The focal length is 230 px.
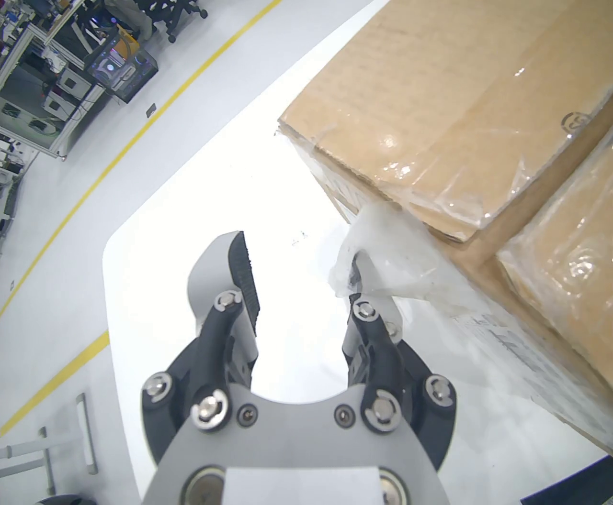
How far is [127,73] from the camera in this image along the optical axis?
1.91 metres

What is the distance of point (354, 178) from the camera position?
0.10m

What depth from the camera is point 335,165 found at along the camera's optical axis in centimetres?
11.1

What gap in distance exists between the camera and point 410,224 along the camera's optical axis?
0.08 meters

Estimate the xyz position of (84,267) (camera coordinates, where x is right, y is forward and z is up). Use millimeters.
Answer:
(-1627, 1658, -100)

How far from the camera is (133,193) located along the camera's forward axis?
5.288 ft

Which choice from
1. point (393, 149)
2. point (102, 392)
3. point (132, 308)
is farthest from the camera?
point (102, 392)

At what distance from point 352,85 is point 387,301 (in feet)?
0.36

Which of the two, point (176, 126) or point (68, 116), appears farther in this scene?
point (68, 116)

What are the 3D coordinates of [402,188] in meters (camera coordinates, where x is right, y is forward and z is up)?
(0.041, 0.088, 0.025)

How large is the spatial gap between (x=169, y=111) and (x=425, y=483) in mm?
2248

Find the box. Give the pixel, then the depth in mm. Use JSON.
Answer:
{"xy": [431, 119], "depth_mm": 89}

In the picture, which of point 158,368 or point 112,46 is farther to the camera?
point 112,46

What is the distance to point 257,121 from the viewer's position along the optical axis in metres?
0.38

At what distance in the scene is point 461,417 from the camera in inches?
7.34

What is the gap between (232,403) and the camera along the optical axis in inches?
2.45

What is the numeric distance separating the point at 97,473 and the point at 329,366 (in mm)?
1845

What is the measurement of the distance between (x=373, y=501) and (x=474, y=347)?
20.5 centimetres
